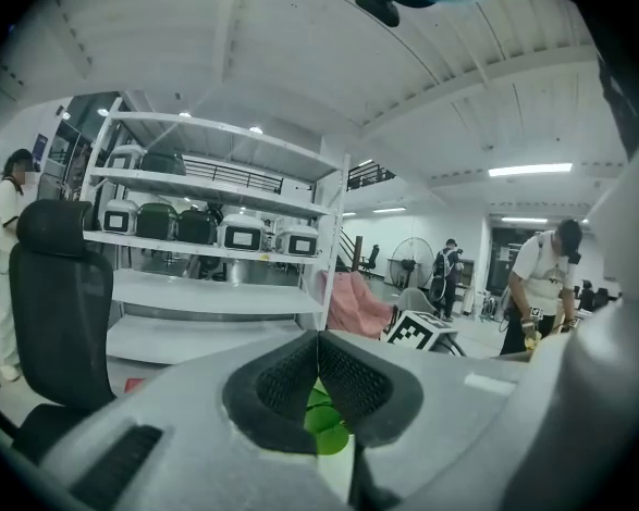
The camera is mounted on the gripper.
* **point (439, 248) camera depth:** 380.5 cm
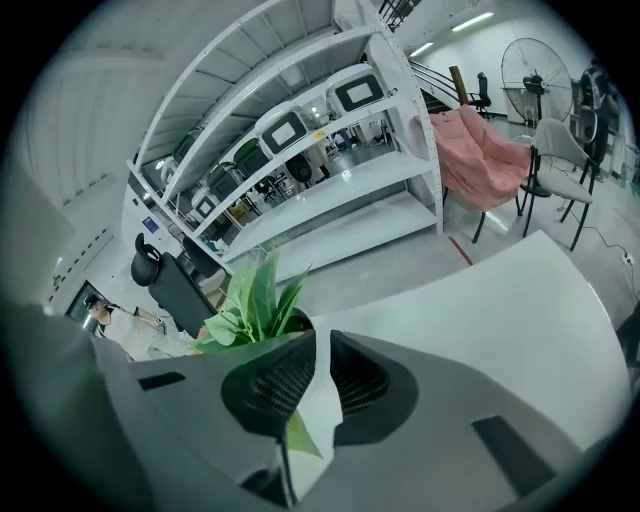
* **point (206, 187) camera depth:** 102.8 cm
